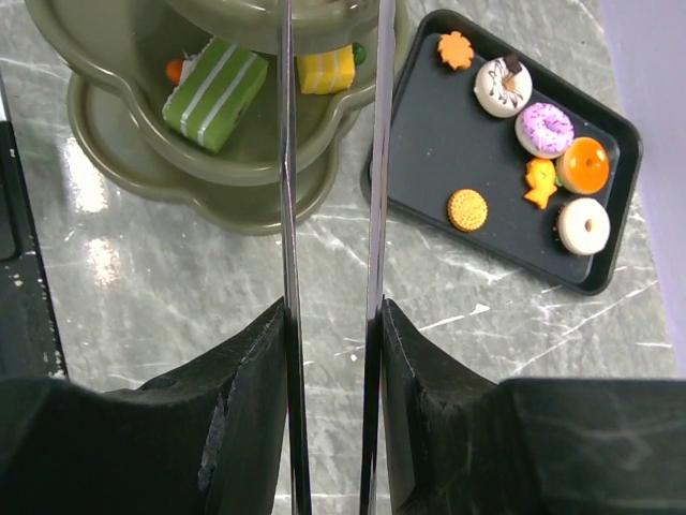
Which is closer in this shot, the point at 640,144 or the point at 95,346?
the point at 95,346

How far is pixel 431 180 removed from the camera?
48.1 centimetres

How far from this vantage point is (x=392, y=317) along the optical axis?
0.399 feet

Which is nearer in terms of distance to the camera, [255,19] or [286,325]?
[286,325]

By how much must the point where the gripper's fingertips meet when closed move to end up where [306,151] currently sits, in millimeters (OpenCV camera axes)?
(-25, -87, 130)

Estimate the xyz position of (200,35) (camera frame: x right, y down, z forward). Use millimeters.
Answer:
(-94, -137, 261)

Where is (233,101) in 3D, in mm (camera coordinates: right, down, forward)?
(-72, -94, 257)

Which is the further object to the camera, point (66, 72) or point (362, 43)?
point (66, 72)

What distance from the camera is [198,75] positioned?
251 mm

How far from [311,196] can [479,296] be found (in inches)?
8.96

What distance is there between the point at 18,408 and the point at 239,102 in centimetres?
25.4

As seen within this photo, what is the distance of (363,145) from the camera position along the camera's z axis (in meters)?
0.460

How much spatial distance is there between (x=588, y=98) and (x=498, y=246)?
22.7cm

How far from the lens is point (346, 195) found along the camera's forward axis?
1.481 feet

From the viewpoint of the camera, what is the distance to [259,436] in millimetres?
88

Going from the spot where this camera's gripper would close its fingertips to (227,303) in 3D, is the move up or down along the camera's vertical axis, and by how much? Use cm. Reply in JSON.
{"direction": "down", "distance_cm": 2.8}

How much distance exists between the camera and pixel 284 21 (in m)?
0.155

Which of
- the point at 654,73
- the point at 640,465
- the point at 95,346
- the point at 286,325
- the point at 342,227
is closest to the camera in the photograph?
the point at 640,465

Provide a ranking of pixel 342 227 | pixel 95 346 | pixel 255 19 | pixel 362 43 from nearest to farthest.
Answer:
pixel 255 19 → pixel 362 43 → pixel 95 346 → pixel 342 227

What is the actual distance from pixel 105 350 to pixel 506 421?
420 millimetres

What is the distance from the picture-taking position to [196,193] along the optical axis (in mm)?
396

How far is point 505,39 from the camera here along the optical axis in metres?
0.525

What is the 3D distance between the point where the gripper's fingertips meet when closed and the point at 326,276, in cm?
29.1

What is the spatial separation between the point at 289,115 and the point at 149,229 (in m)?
0.281

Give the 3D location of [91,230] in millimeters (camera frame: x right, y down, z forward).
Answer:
(-234, -23, 377)

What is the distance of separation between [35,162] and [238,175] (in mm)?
232

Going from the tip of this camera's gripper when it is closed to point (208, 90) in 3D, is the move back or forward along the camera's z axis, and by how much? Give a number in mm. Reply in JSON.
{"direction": "forward", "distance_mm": 101}
